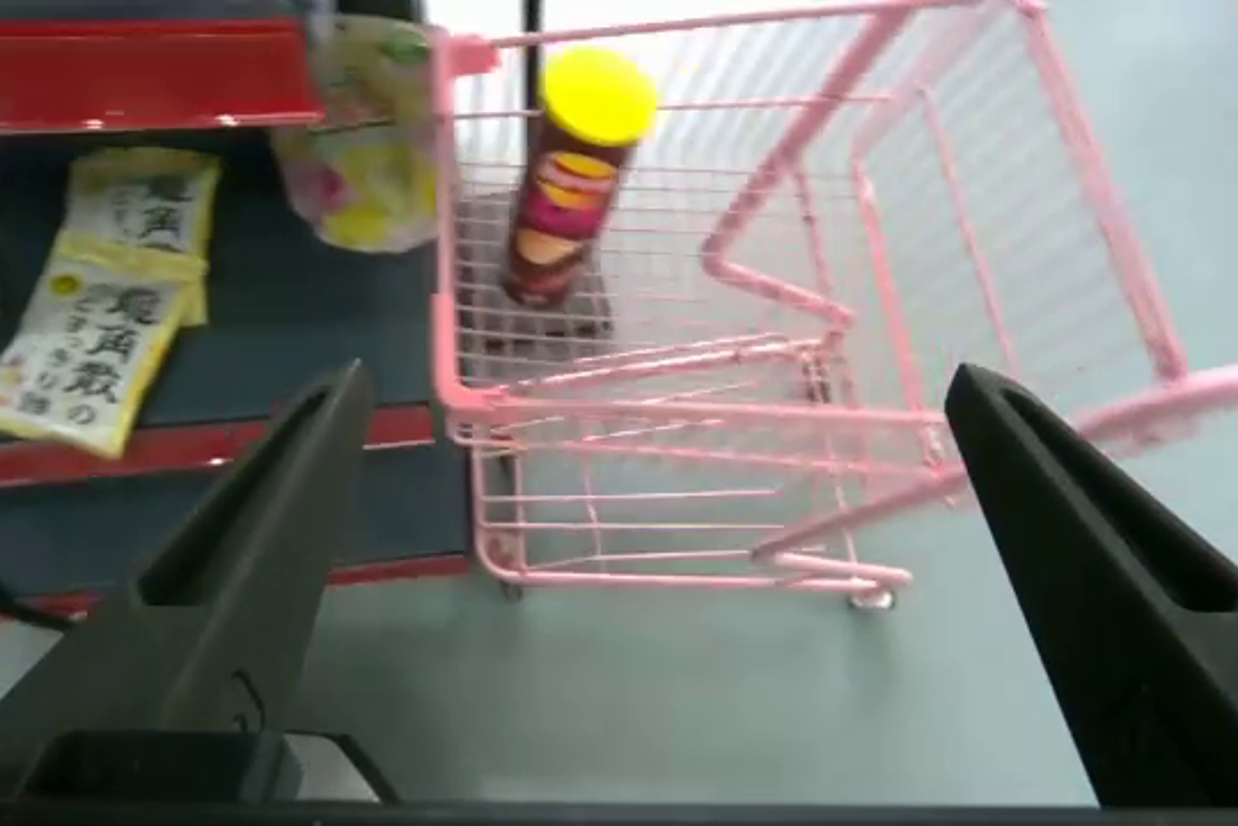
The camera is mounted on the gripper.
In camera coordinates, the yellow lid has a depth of 43.0 cm.
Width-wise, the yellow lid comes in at 6.5 cm.
